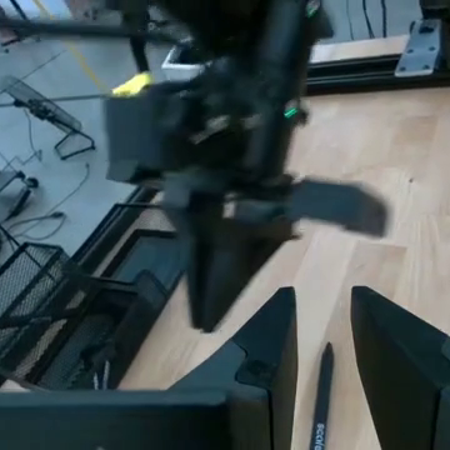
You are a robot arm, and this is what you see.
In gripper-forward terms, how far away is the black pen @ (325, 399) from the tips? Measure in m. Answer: Roughly 0.137m ahead of the tips.
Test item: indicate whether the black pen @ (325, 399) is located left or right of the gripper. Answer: I'm going with right.
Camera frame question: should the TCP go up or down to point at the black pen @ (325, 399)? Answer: The gripper should go down.
